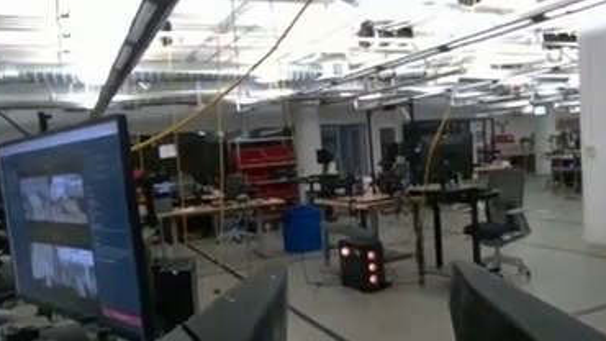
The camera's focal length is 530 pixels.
Operator: Check which of the point at x=433, y=272 and the point at x=217, y=184 is farther from the camera. Reply in plain English.
Robot: Between the point at x=433, y=272 and the point at x=217, y=184, the one lying at greater depth is the point at x=217, y=184.
Operator: Would the point at x=243, y=99 be more than 2.9 metres from the camera in this shot?
Robot: Yes.
Operator: distance from camera to the point at x=171, y=61? Reply in plain English.
Robot: Measured from the camera, the point at x=171, y=61 is 5.77 metres away.
Operator: In this picture, how far from the camera is the point at x=588, y=168? Reply in plain English.
Robot: The distance between the lens and the point at x=588, y=168 is 5.87 metres.
Operator: Quick one: depth of the point at x=362, y=123? Reply in plain English.
Robot: In camera coordinates, the point at x=362, y=123 has a depth of 6.42 metres.
